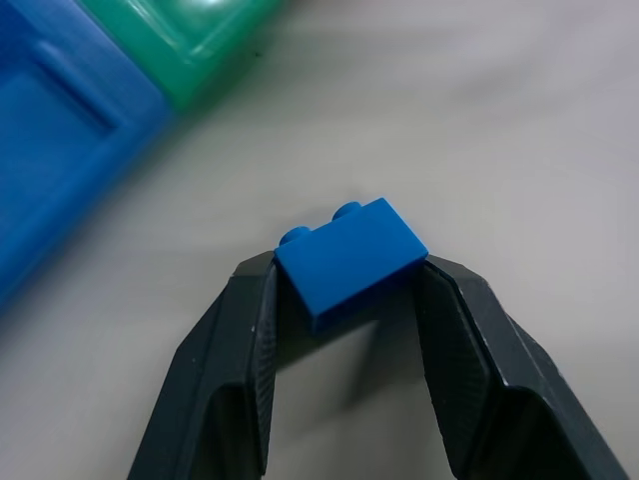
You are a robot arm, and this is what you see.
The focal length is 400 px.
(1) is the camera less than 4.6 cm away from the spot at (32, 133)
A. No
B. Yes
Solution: A. No
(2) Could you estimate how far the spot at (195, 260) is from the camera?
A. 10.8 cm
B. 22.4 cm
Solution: A. 10.8 cm
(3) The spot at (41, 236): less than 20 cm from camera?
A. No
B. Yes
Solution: B. Yes
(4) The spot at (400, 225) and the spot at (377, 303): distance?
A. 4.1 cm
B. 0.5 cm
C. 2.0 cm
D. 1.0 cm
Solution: C. 2.0 cm
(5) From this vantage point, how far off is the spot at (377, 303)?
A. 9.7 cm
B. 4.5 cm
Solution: A. 9.7 cm
